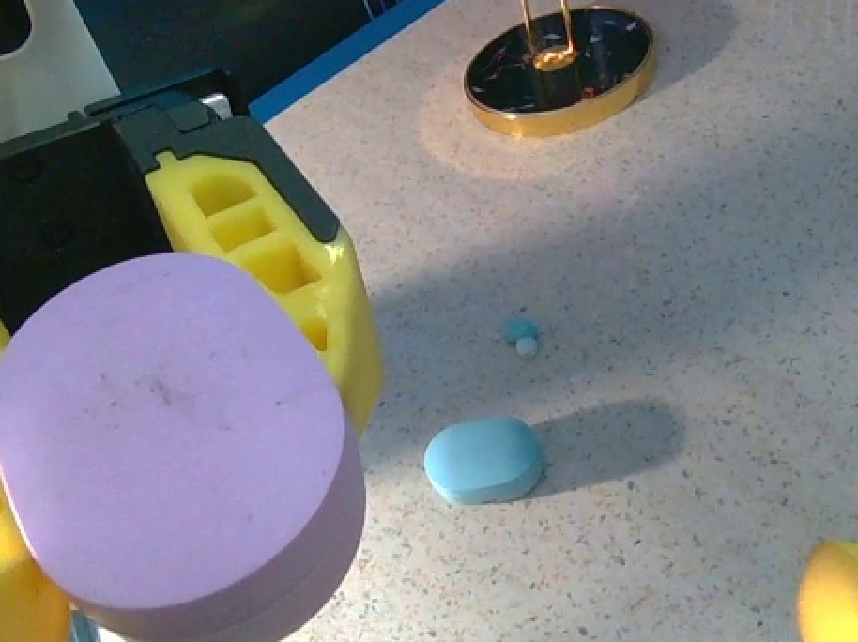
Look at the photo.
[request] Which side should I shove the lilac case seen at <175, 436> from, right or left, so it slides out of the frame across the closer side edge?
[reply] right
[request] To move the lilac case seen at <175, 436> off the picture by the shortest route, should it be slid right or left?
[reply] left
